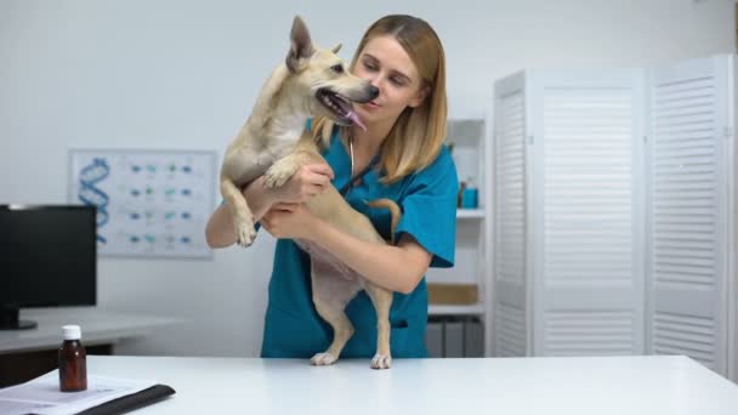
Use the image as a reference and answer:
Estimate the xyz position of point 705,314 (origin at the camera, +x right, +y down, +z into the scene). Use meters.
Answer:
(1.32, 0.42, 2.81)

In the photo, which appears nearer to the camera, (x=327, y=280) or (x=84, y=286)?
(x=327, y=280)

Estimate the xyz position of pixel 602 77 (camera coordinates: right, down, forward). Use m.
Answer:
(0.98, -0.54, 2.99)

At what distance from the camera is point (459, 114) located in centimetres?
338

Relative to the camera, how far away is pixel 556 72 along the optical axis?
9.80 ft

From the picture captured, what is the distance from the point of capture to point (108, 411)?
44.9 inches

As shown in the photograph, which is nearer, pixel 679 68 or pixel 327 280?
pixel 327 280

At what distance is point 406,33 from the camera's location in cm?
156

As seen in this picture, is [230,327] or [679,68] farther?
[230,327]

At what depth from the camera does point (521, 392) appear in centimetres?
133

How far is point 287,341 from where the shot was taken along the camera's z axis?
66.5 inches

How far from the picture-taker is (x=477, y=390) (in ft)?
4.39

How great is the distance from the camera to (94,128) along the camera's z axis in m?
3.51

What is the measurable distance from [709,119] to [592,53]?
0.79 m

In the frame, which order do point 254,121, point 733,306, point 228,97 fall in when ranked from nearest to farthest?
point 254,121 < point 733,306 < point 228,97

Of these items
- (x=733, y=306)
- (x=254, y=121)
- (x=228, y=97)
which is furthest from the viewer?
(x=228, y=97)

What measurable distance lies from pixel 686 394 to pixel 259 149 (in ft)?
3.10

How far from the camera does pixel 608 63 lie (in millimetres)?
3420

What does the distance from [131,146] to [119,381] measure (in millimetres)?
2378

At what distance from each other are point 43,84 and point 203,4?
34.9 inches

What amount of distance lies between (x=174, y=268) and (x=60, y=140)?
850 mm

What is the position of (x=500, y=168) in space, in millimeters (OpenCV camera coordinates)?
(595, -178, 3232)

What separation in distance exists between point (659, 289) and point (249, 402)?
86.8 inches
